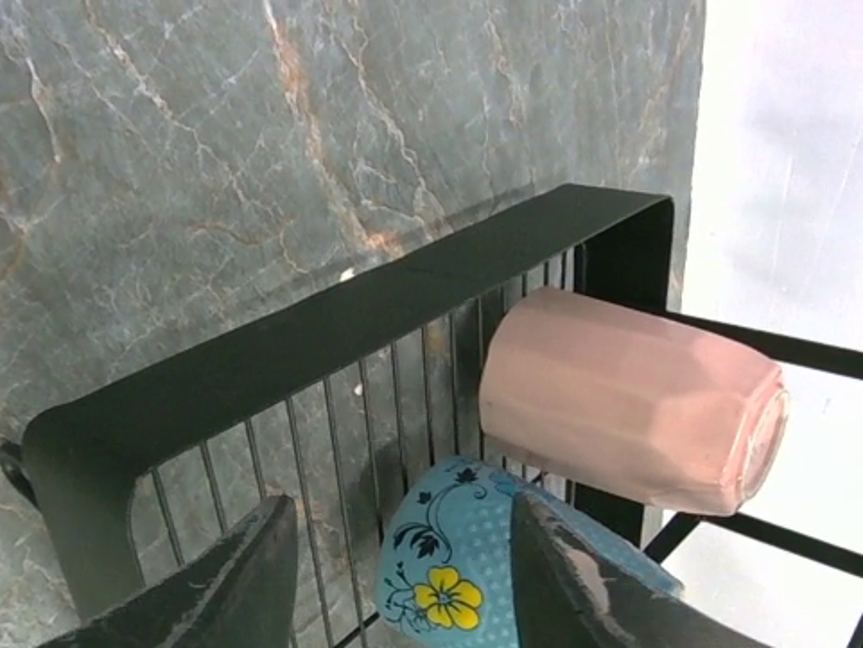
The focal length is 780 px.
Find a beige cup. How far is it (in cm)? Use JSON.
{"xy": [634, 404], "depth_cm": 30.3}
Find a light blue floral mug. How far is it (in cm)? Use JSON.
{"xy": [444, 595], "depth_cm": 30.2}
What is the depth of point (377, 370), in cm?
32.8
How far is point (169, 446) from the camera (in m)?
0.18
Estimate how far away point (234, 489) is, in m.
0.29
